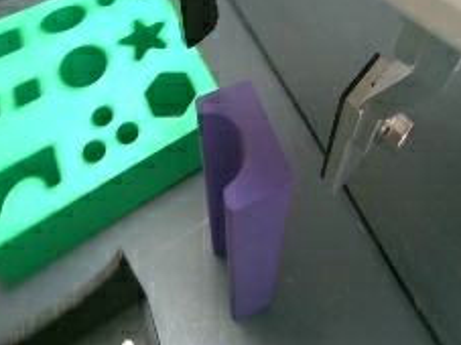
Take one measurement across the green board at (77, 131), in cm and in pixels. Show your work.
Physical span ≈ 23.4 cm
Edge pixels: (12, 16), (123, 212)
Apparent span = sqrt((123 - 12)^2 + (212 - 16)^2) = 225 px
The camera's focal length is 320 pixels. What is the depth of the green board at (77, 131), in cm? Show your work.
Depth = focal length * physical span / apparent span = 320 * 23.4 / 225 = 33.3 cm
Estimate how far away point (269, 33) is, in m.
0.409
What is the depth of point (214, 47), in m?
0.424
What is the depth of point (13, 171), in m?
0.282
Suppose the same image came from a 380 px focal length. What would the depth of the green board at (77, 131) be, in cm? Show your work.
Depth = focal length * physical span / apparent span = 380 * 23.4 / 225 = 39.5 cm
